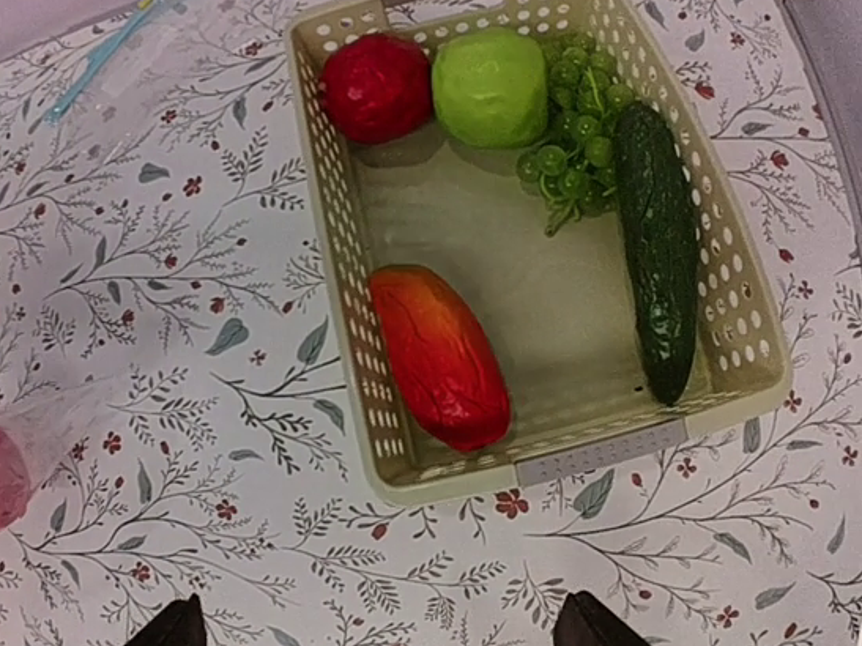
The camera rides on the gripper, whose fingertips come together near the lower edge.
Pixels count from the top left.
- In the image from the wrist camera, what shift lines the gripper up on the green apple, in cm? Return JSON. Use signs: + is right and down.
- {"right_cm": 6.5, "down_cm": -10.2}
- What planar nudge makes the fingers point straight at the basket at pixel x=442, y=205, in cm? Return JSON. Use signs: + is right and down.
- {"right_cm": 4.4, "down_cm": -3.0}
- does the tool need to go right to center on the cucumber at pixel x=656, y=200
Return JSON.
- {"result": true}
